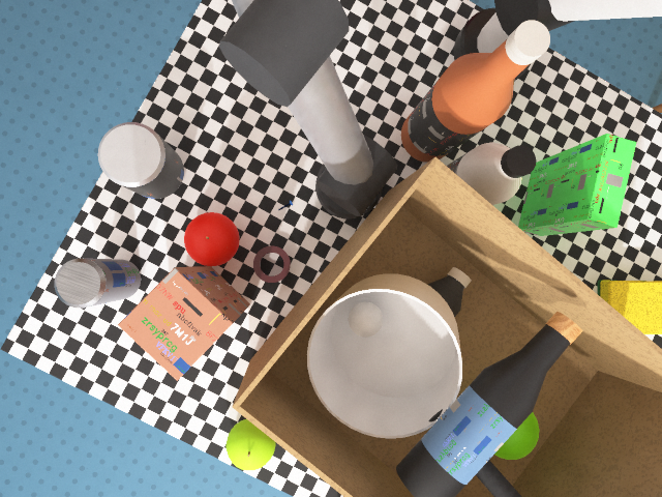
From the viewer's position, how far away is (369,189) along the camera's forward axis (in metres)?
0.566

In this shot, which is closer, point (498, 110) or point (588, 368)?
point (498, 110)

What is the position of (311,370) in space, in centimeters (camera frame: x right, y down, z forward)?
(-2.2, 13.8, 55.9)

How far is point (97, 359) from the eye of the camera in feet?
2.125

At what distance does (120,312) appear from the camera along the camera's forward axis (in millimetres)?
652

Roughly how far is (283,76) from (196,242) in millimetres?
309

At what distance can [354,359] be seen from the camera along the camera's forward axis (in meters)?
0.638

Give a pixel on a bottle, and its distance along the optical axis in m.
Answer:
(484, 415), 0.476 m

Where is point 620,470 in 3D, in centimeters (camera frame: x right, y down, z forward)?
(32.7, 25.1, 55.7)

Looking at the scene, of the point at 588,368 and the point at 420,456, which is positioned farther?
the point at 588,368

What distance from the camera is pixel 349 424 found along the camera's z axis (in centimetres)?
55.5

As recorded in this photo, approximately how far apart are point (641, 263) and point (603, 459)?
29.3 centimetres

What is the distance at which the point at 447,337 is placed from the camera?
60.5 cm

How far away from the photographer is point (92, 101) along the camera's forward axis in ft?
5.144

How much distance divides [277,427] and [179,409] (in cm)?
24.0

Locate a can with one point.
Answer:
(96, 282)

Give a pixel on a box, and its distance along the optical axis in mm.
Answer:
[184, 317], 452 mm

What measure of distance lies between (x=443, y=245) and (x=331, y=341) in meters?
0.206

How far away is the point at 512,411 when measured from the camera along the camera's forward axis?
0.472 meters
